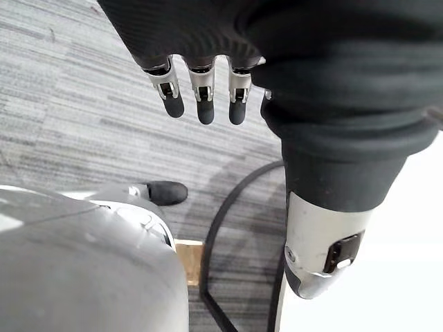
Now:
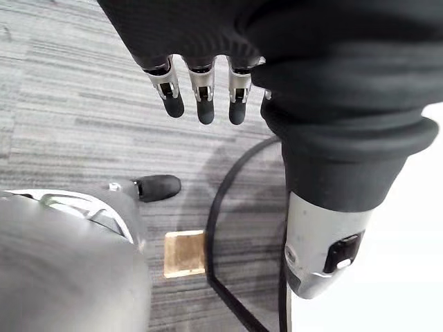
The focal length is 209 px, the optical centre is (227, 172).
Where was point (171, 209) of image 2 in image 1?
[175, 216]
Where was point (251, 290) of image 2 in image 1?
[242, 312]
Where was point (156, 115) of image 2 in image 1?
[173, 125]
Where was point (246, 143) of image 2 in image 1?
[254, 162]
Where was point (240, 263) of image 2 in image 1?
[234, 281]
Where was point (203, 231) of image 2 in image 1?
[202, 243]
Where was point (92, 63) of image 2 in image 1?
[124, 71]
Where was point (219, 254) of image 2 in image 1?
[215, 269]
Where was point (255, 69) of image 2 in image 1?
on the gripper
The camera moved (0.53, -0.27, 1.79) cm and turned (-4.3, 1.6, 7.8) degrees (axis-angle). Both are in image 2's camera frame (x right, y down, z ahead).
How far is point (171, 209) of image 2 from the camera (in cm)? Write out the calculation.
Same point in image 1: (175, 216)
Lens distortion: small
With the camera's turn undone = (175, 216) rotated by (4.3, -1.6, -7.8) degrees = (175, 207)
Parallax in x = 175 - 171 = 4 px, too small to triangulate
Depth ≈ 61.3 cm
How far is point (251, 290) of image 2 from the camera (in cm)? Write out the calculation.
Same point in image 1: (242, 312)
Lens distortion: small
With the camera's turn undone = (242, 312) rotated by (4.3, -1.6, -7.8) degrees = (253, 287)
Parallax in y = 287 - 290 = -3 px, too small to triangulate
Depth ≈ 68.9 cm
